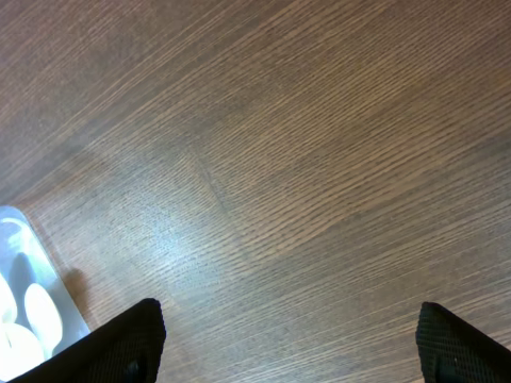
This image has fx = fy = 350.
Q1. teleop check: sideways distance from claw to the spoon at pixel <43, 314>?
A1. 20.1 cm to the left

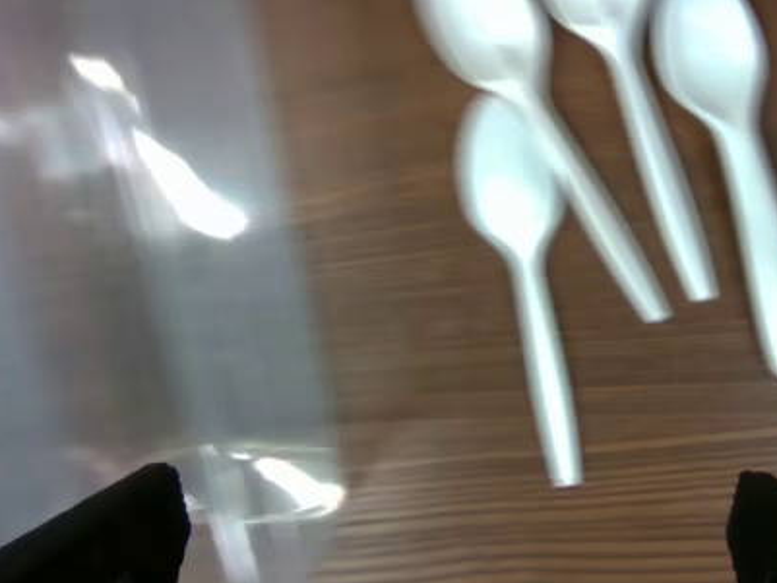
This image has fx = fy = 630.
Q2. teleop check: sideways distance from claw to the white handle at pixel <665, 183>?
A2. 8.0 cm to the right

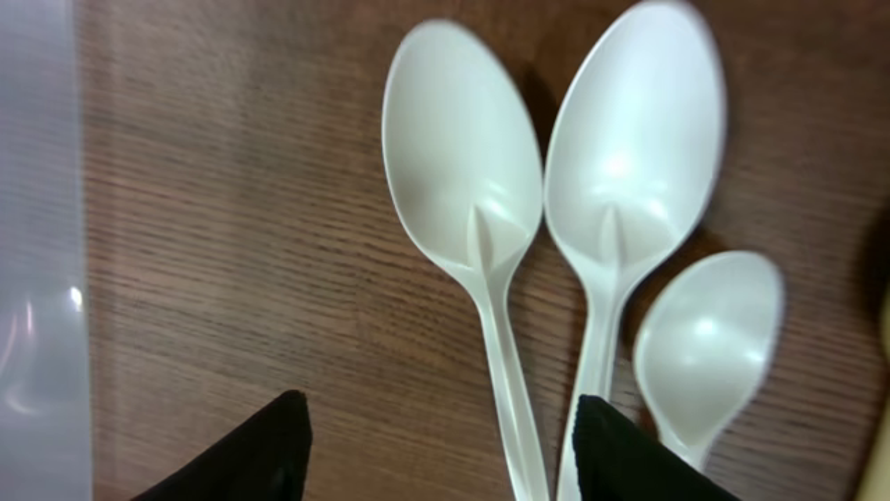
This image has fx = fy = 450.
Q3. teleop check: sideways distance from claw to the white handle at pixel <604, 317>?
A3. 4.5 cm to the right

